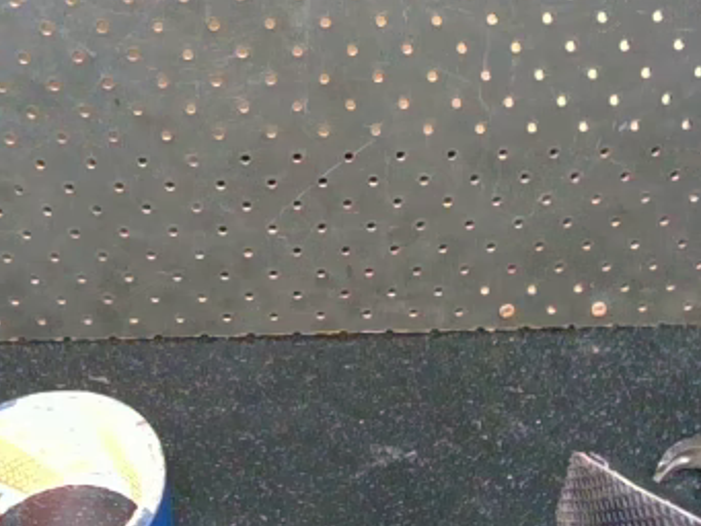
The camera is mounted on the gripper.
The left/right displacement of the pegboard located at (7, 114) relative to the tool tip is 5 in left.
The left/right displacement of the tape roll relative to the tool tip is 3 in left.
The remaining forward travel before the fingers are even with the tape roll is 5 in.
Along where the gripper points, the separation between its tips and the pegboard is 10 in.
